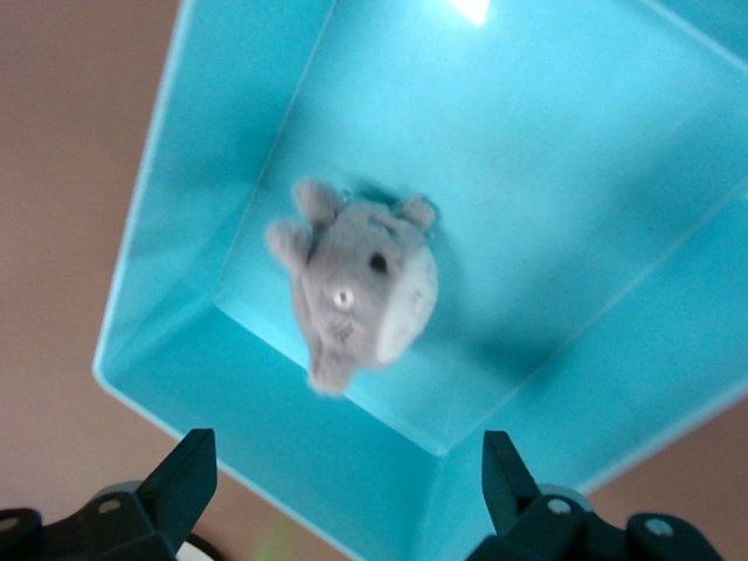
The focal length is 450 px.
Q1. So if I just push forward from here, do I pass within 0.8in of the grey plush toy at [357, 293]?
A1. nope

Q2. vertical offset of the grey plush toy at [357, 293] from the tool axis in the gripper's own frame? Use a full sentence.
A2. The TCP, moving up or down in gripper coordinates to center on the grey plush toy at [357, 293], needs to go 53mm up.

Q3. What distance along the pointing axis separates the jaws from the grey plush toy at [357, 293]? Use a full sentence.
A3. The axial distance from the jaws to the grey plush toy at [357, 293] is 62mm.

